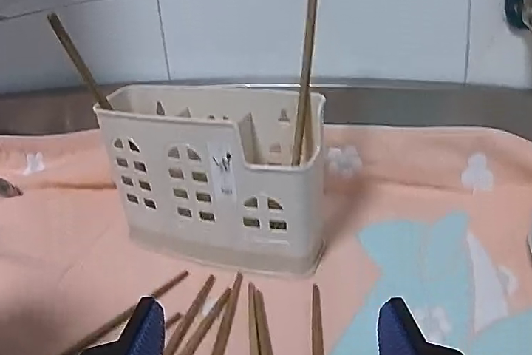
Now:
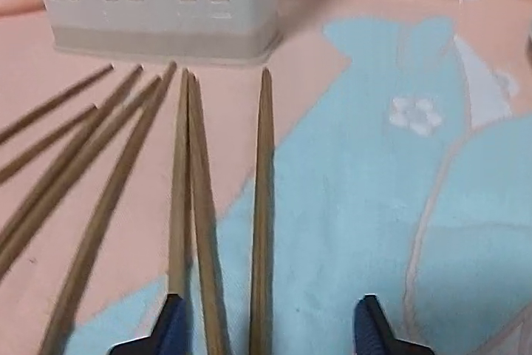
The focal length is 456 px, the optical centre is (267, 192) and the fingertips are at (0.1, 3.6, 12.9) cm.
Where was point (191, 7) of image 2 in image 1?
[254, 233]
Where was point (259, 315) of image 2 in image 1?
out of view
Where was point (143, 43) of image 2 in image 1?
[212, 253]
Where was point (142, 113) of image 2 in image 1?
[219, 324]
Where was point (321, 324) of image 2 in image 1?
out of view
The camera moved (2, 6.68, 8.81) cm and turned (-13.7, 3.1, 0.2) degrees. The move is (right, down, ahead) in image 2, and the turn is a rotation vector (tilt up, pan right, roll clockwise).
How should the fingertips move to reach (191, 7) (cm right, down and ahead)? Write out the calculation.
In image 1: (254, 233)
Lens distortion: too large to triangulate
Depth ≈ 28.1 cm
Right of the camera ≈ -5.1 cm
Down from the camera ≈ -12.2 cm
Offset = (right, down, depth) − fingertips = (-5.1, -12.2, 28.1) − (0.1, 3.6, 12.9) = (-5.2, -15.8, 15.2) cm
Is that point where the fingertips would close? no
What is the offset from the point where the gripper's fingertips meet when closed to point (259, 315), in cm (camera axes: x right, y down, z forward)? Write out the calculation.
In image 1: out of view, so can't triangulate
Depth ≈ 17.0 cm
Right of the camera = (x − centre x) × depth / focal length = (259 − 267) × 17.0 / 456 = -0.3 cm
Down from the camera = (y − centre y) × depth / focal length = (315 − 192) × 17.0 / 456 = 4.6 cm
Offset = (right, down, depth) − fingertips = (-0.3, 4.6, 17.0) − (0.1, 3.6, 12.9) = (-0.4, 1.0, 4.1) cm
Is that point where the fingertips would close? no
